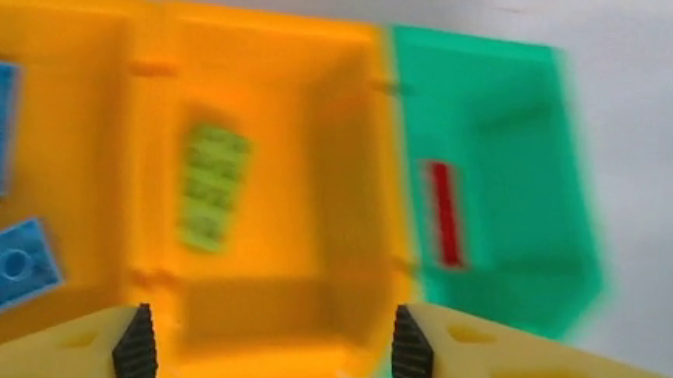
If the camera were level and pointing due south, would the square green brick at pixel 218,151 be toward the east or west? east
Is the horizontal gap from the square green brick at pixel 218,151 to the left edge bigger than half the image width? no
